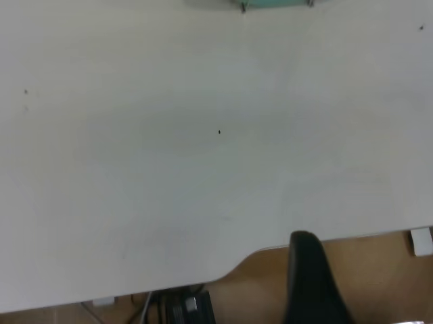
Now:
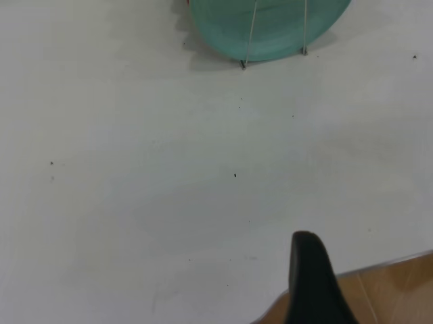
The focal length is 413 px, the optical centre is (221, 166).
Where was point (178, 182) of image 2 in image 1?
[161, 130]
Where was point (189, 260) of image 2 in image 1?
[166, 211]
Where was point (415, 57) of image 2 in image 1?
[421, 28]
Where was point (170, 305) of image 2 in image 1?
[143, 253]
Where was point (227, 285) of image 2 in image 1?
[201, 240]
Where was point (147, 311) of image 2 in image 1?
[119, 257]
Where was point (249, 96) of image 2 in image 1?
[246, 44]
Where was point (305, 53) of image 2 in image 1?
[311, 4]
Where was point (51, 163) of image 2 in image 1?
[27, 91]
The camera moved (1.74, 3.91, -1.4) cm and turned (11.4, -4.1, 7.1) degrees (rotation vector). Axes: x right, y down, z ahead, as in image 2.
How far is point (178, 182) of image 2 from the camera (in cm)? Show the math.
Same point in image 1: (161, 130)
Lens distortion: small
Corrected for the turn = (161, 130) rotated by (-11.4, 4.1, -7.1) degrees = (192, 218)
Parallax in y = 218 - 182 = 36 px
Pixels from centre = 218 - 166 = 52 px
Depth = (focal length * move down - pixels from centre * move ahead) / parallax = (413 * 3.91 - 52 * (-1.4)) / 36 = (1614.83 - (-72.8)) / 36 = 1687.63 / 36 = 46.9 cm
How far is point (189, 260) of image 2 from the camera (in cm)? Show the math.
Same point in image 1: (166, 211)
Lens distortion: small
Corrected for the turn = (166, 211) rotated by (-11.4, 4.1, -7.1) degrees = (206, 301)
Parallax in y = 301 - 260 = 41 px
Pixels from centre = 301 - 166 = 135 px
Depth = (focal length * move down - pixels from centre * move ahead) / parallax = (413 * 3.91 - 135 * (-1.4)) / 41 = (1614.83 - (-189)) / 41 = 1803.83 / 41 = 44.0 cm
